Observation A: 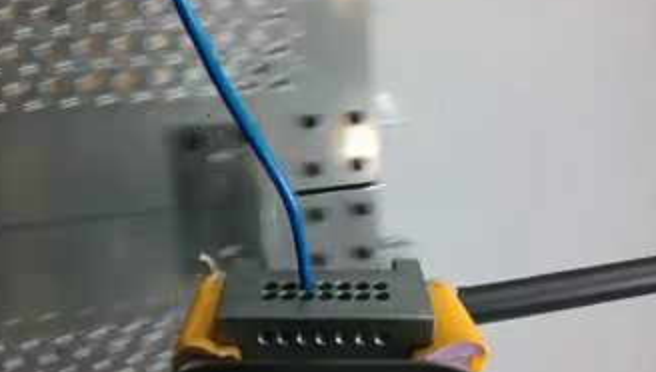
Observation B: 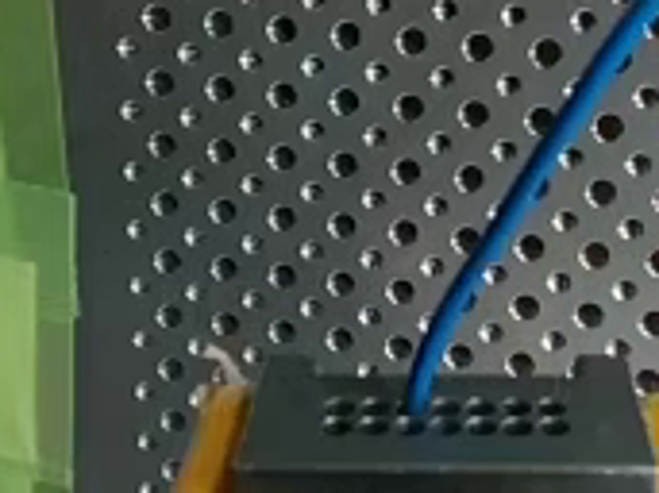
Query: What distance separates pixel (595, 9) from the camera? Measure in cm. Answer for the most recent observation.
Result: 32.4 centimetres
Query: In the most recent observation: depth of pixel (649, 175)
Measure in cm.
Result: 33.5 centimetres
